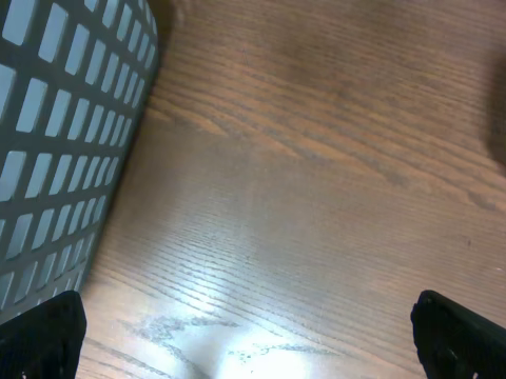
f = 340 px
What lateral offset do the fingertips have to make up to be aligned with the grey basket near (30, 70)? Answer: 0.100 metres left or so.
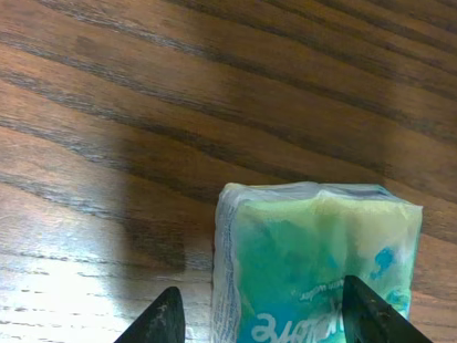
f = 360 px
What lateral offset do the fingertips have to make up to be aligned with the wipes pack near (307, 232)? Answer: 0.013 metres right or so.
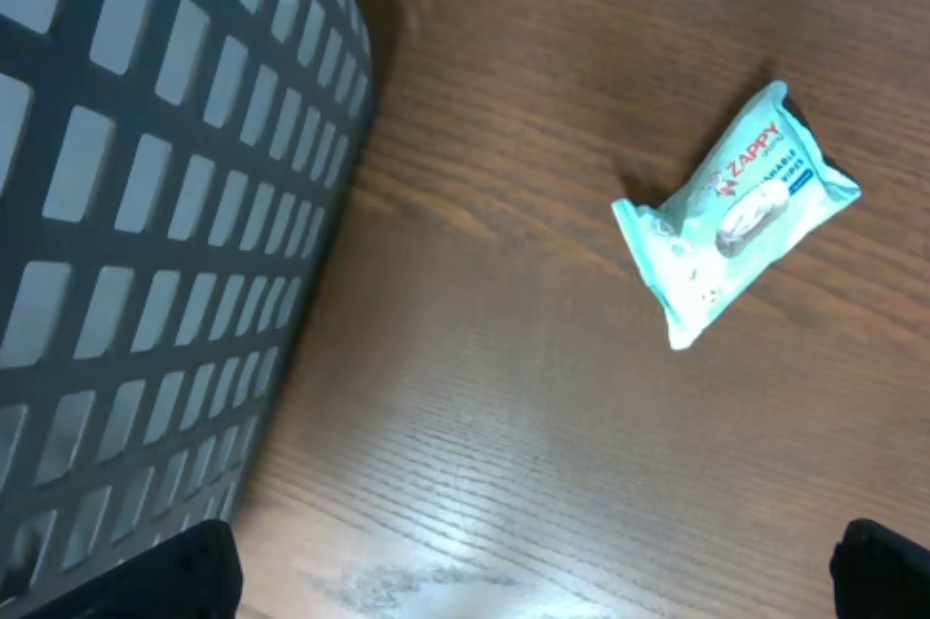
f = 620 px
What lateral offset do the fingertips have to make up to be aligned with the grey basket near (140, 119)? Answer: 0.100 metres left or so.
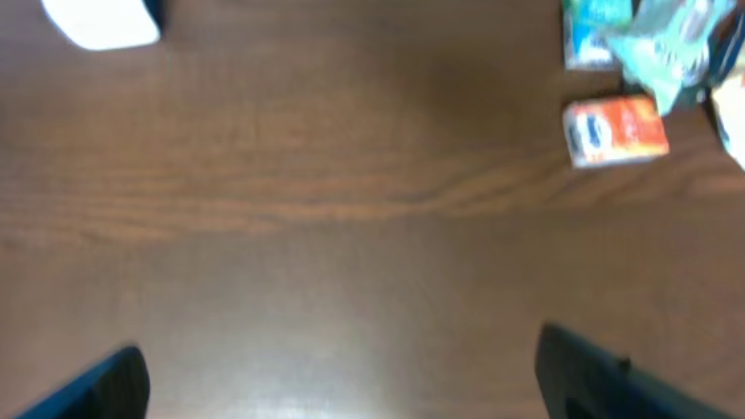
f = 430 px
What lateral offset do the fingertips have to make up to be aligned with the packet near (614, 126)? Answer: 0.246 metres right or so.
